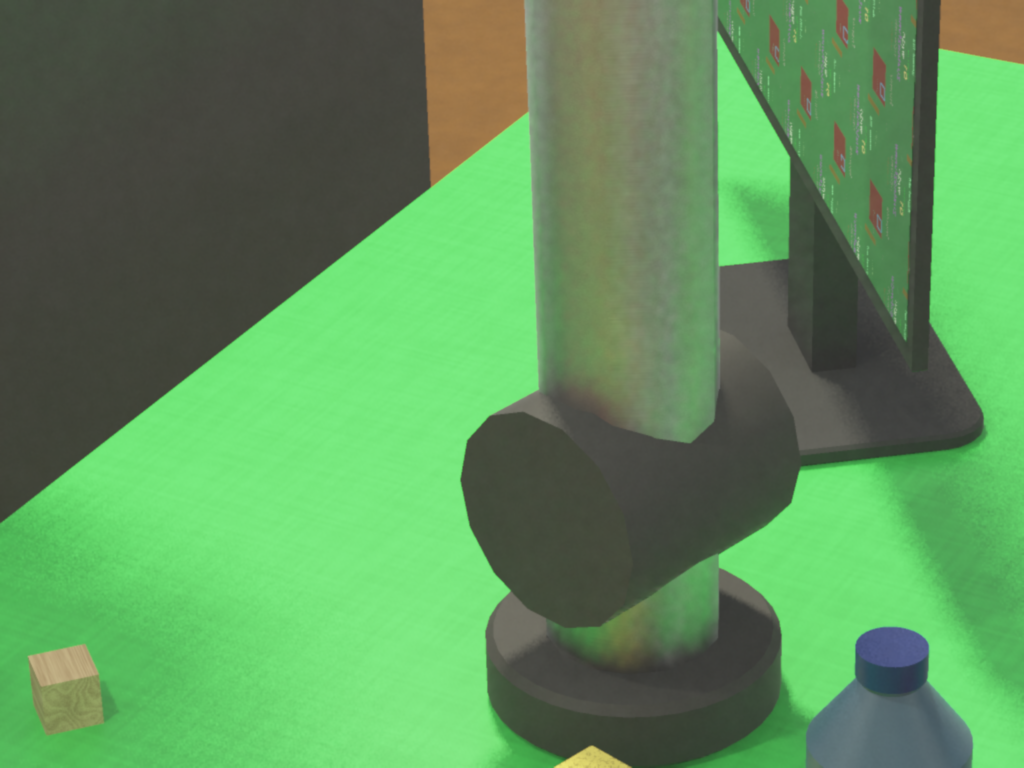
How much jaw opening does the block at (66, 689) require, in centimeters? No need to be exact. Leave out the unit.
Answer: 3
